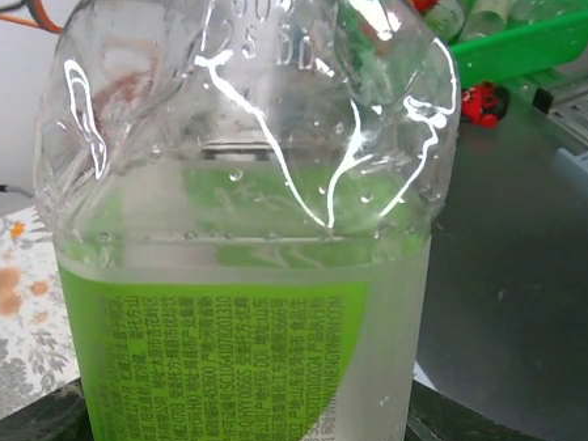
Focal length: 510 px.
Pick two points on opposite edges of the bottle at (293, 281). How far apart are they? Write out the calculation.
Physical size ≈ 4.7 cm
Edge pixels: (62, 281), (423, 281)
Size in pixels = 423 − 62 = 361 px
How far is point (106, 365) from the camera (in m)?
0.07
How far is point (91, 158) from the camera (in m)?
0.06
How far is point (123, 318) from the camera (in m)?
0.06
